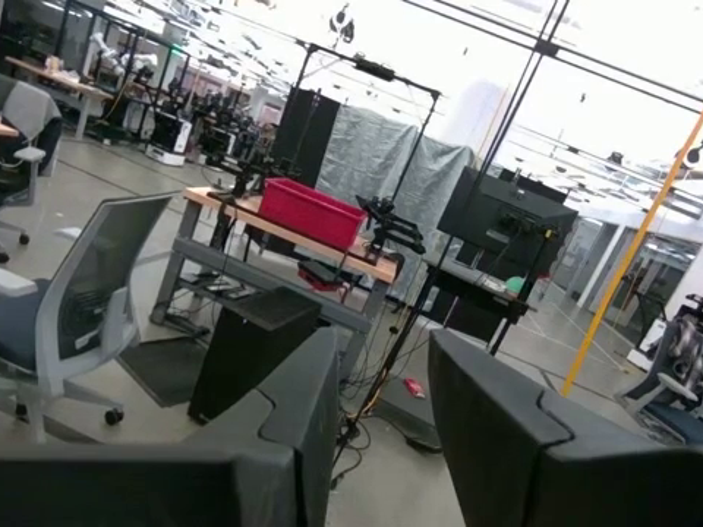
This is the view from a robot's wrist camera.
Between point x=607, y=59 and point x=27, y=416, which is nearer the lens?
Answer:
Point x=27, y=416.
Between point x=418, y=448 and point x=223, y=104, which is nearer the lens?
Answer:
Point x=418, y=448.
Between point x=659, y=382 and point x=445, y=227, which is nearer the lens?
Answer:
Point x=445, y=227.
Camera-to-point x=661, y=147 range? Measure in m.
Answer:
4.34 m from the camera.
